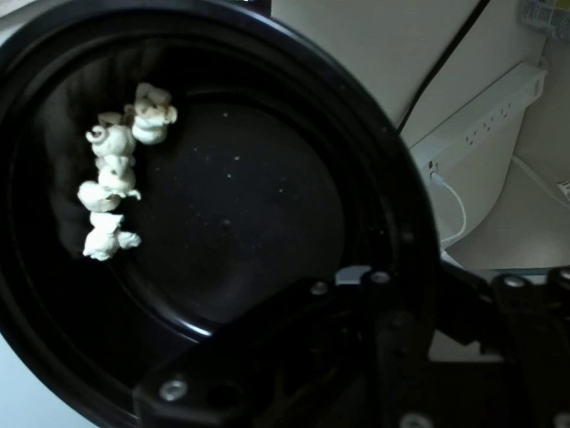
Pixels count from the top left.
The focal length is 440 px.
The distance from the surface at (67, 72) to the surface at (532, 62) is 60.0cm.
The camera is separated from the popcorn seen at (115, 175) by 18.6cm.
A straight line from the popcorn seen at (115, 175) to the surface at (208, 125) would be 4.5cm long.
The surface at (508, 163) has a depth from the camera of 70.8cm.
